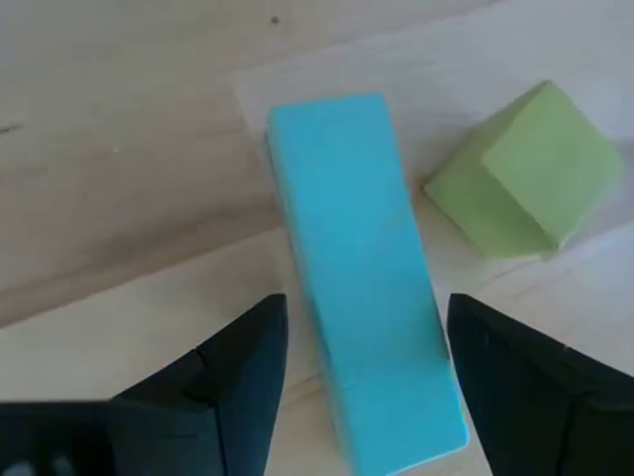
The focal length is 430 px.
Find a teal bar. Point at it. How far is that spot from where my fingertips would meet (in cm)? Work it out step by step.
Where the fingertips would meet: pixel (374, 312), depth ≈ 10.9 cm
Teal bar: pixel (361, 277), depth ≈ 9.4 cm
Ahead = object depth - fingertip depth = 9.4 - 10.9 = -1.5 cm
Right of the fingertips ≈ -0.4 cm
Down from the fingertips ≈ -1.0 cm
Straight-line distance = √(ahead² + right² + down²) = √((-1.5)² + (-0.4)² + (-1.0)²) = 1.8 cm
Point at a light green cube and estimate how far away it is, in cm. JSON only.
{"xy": [525, 172], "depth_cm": 9.3}
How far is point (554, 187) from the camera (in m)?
0.094
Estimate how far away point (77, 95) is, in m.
0.102
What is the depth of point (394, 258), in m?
0.096
